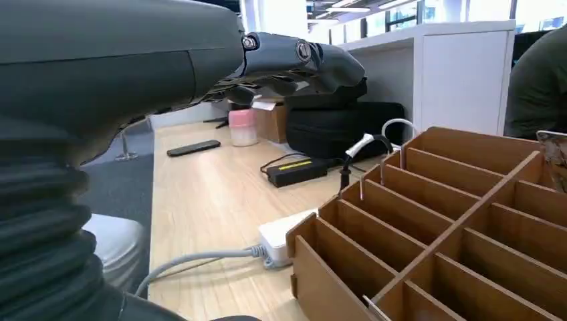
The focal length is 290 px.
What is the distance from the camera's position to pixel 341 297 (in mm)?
181

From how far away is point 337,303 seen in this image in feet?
0.612

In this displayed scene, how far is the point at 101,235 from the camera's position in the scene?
948 millimetres

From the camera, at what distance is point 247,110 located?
937 mm
